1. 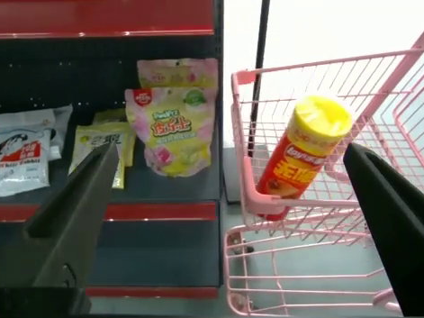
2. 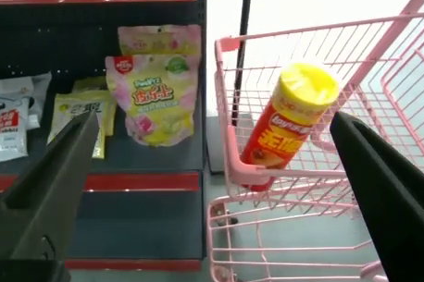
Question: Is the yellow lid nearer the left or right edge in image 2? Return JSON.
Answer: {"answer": "right"}

